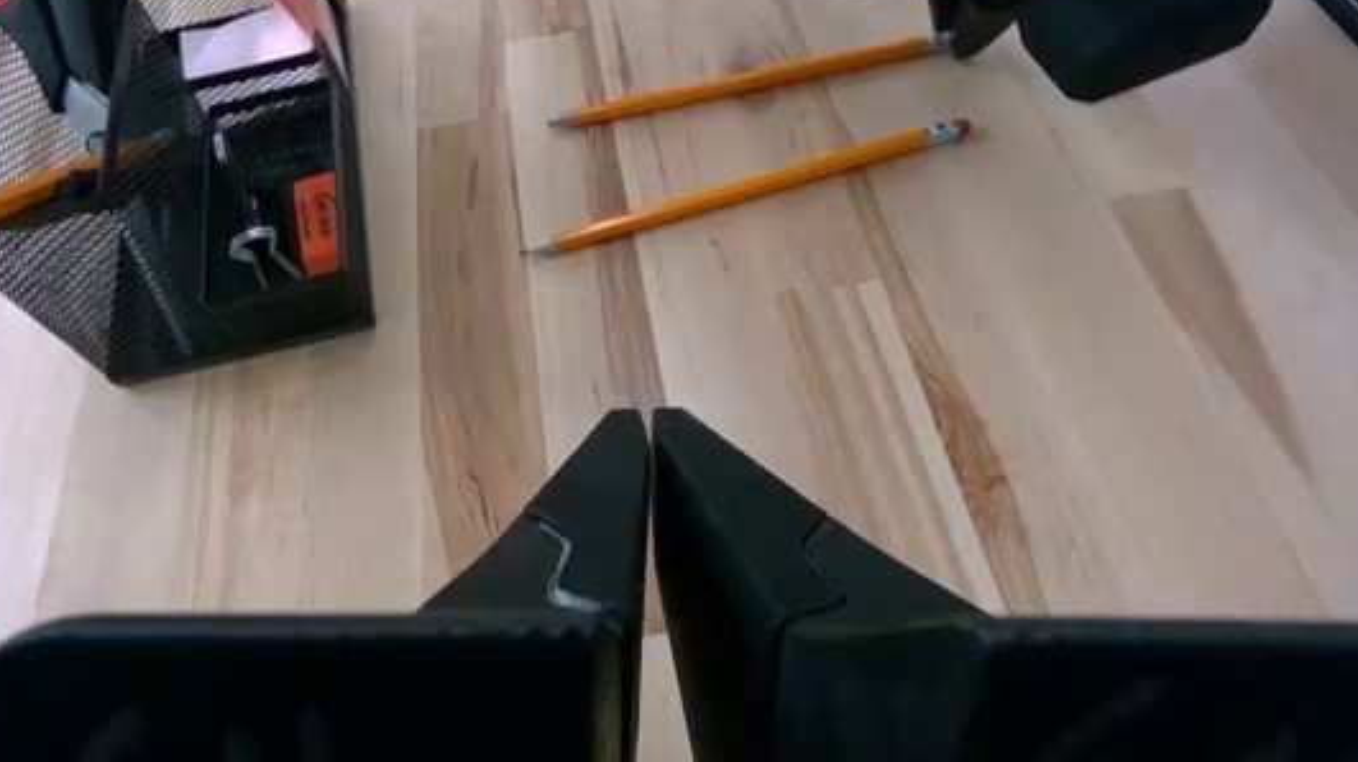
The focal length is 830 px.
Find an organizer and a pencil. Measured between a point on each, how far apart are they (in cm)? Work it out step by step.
Organizer: pixel (111, 264), depth ≈ 27.6 cm
Pencil: pixel (942, 134), depth ≈ 34.2 cm
Offset across the image ≈ 31.2 cm
Depth offset = 34.2 − 27.6 = 6.6 cm
Distance = √(offset across the image² + depth offset²) = √(31.2² + 6.6²) = 31.9 cm
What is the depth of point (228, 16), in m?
0.415
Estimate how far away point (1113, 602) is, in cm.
24.7
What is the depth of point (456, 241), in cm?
34.4
